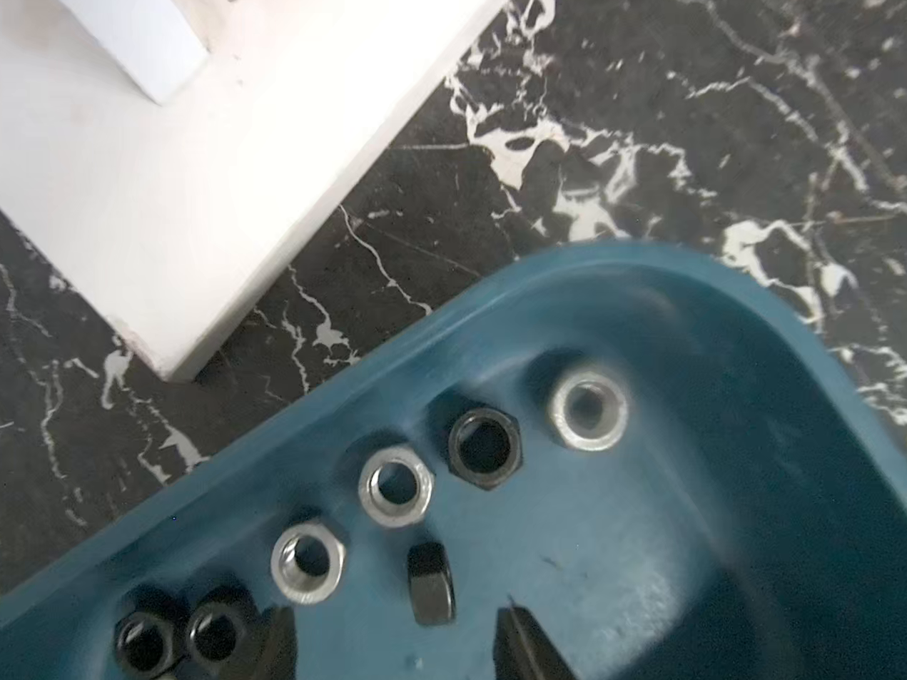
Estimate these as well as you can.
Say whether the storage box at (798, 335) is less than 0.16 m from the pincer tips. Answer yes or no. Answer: yes
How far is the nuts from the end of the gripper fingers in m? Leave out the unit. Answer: 0.069
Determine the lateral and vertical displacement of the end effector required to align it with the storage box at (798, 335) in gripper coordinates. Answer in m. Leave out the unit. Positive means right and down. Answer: 0.080, -0.048
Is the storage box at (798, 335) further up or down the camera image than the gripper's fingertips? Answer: up
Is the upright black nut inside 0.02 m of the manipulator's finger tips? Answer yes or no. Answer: no
